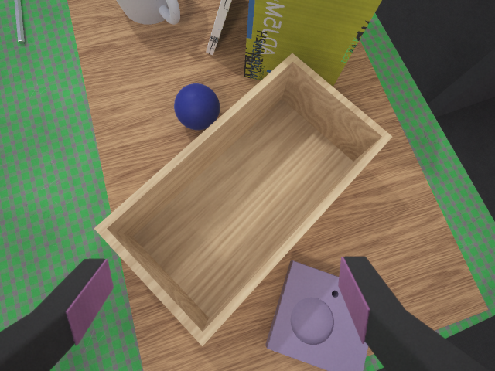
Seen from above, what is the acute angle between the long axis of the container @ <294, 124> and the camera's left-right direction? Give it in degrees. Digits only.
46

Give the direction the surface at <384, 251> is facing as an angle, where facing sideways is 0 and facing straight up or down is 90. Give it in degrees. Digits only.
90

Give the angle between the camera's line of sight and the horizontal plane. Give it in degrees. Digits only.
74

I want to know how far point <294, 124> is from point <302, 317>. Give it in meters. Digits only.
0.18

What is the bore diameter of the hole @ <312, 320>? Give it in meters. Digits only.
0.04

